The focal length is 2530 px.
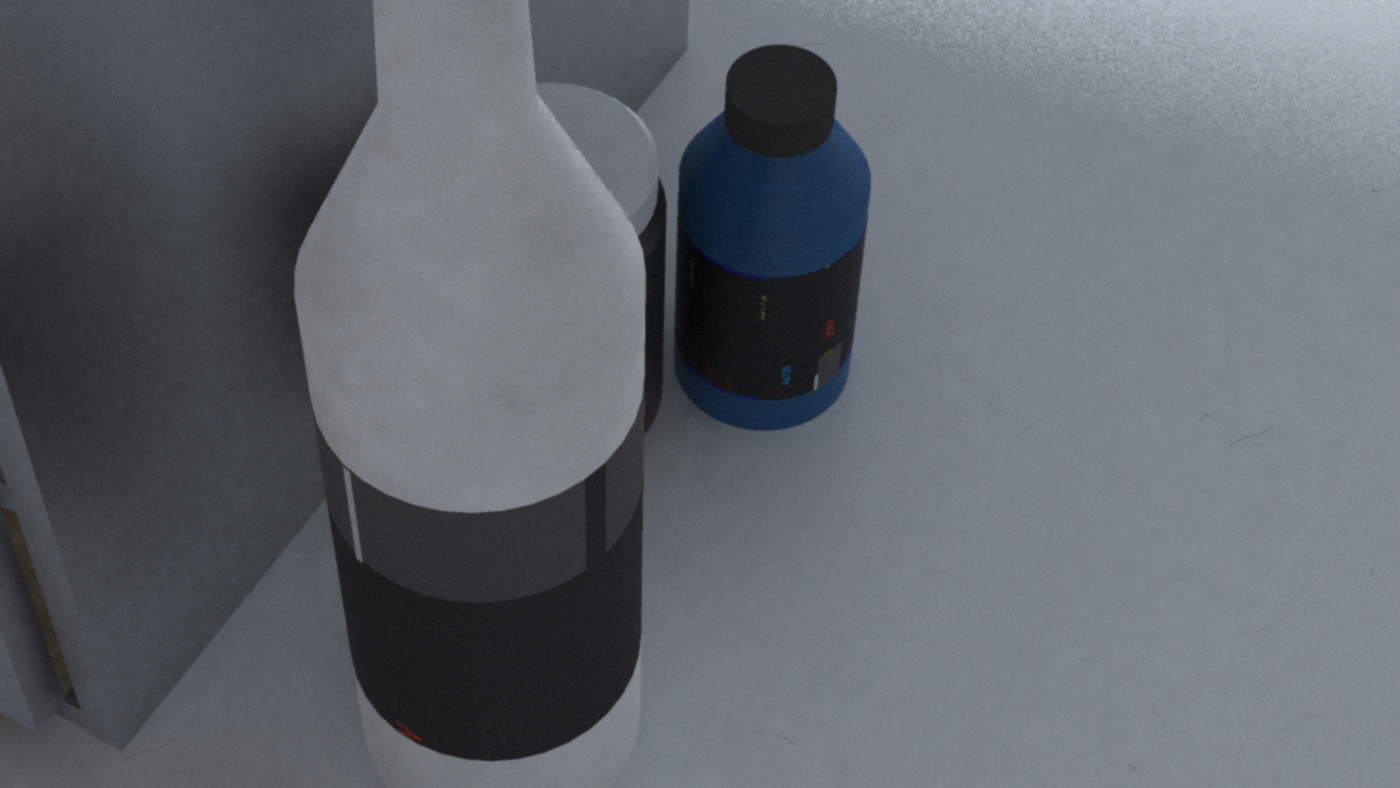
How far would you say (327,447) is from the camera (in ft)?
1.858

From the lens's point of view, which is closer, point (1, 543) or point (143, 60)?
point (143, 60)

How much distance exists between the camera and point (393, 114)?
1.624ft

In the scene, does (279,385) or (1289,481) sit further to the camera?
(1289,481)

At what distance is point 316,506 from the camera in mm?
735

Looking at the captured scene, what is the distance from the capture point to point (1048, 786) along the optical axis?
687 mm

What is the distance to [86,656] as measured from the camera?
64.9 cm

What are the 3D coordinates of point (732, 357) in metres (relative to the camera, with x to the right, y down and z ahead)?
(0.009, -0.011, 0.733)

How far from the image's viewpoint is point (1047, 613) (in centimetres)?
72.1

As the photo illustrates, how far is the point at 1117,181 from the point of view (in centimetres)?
82.3

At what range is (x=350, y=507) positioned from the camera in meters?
0.575

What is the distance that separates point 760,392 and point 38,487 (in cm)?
23.2

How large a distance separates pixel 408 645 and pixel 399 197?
14.2 cm

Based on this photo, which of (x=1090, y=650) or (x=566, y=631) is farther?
(x=1090, y=650)

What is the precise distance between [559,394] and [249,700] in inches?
8.22

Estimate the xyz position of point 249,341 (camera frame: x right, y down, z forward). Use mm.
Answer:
(-116, -14, 654)

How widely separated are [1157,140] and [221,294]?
0.344 m

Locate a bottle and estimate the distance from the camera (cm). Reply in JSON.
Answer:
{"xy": [770, 246], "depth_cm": 69.2}
